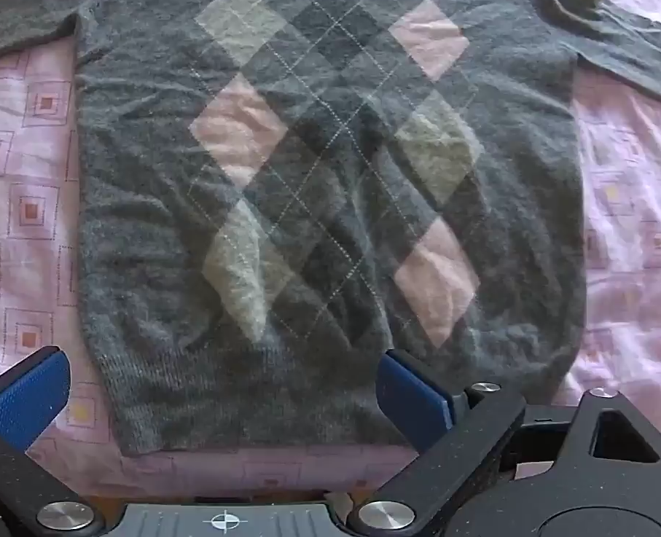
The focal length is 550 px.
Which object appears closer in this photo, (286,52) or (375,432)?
(375,432)

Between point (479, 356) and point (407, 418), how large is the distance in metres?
0.239

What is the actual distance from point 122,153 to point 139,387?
155 millimetres

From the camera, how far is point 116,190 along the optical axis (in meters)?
0.331

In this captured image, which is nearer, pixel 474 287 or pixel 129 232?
pixel 129 232

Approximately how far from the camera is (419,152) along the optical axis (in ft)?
1.232

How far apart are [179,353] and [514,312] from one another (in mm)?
226

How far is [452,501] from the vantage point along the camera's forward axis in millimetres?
72

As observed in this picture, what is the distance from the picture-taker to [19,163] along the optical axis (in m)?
0.323

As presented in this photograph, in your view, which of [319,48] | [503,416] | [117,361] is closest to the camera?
[503,416]

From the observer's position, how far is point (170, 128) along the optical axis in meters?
0.347

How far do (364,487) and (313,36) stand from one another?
324 mm

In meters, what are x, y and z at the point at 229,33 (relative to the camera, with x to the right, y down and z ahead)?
(-0.071, -0.177, 0.376)

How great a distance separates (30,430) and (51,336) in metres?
0.227

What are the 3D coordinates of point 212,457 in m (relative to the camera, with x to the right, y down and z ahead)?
(-0.069, 0.118, 0.314)

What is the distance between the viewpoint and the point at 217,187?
1.109 ft

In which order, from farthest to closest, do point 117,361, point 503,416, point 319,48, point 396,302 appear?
point 319,48
point 396,302
point 117,361
point 503,416

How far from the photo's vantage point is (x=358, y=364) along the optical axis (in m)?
0.335

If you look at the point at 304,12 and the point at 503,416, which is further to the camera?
the point at 304,12

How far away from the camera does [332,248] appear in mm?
341

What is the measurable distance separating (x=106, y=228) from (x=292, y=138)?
0.138 metres

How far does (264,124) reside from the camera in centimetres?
35.9

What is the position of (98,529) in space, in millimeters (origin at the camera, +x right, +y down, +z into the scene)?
(-28, 34, 58)
